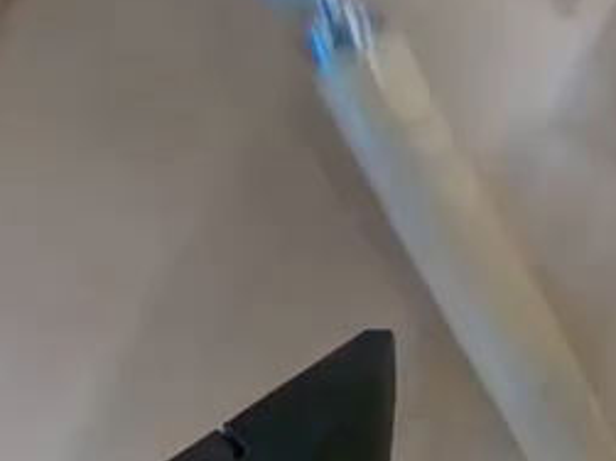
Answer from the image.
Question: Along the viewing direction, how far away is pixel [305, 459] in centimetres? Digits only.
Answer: 7.0

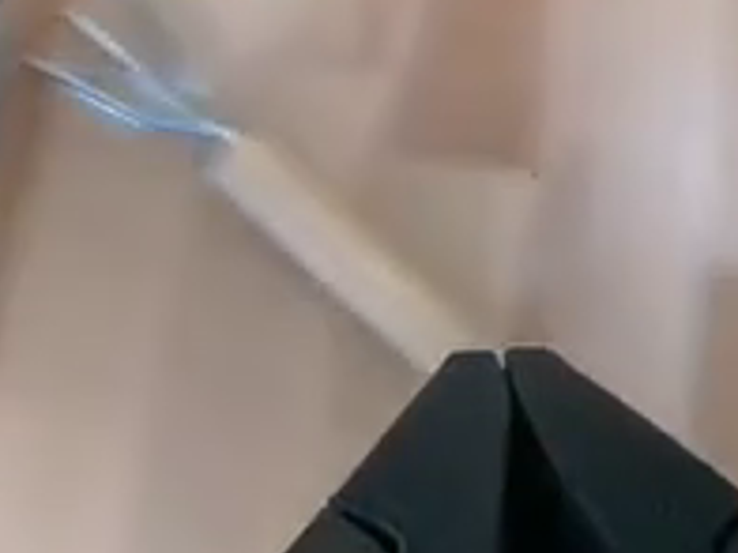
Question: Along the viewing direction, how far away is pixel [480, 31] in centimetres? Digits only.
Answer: 32.4

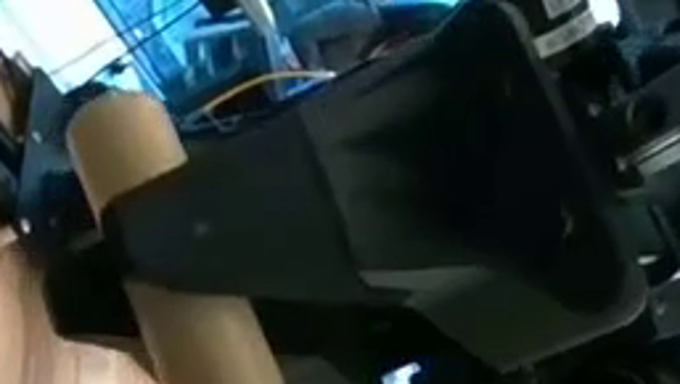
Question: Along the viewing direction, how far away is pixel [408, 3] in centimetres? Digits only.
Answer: 381.1

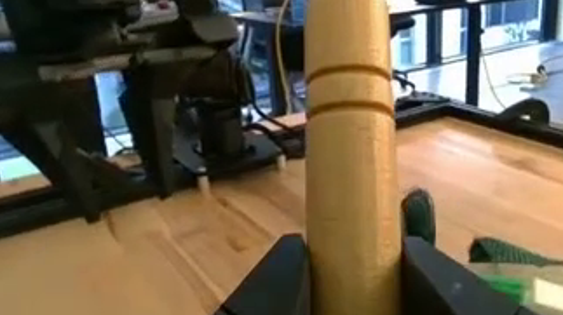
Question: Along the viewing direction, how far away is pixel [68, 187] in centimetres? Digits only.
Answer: 29.3

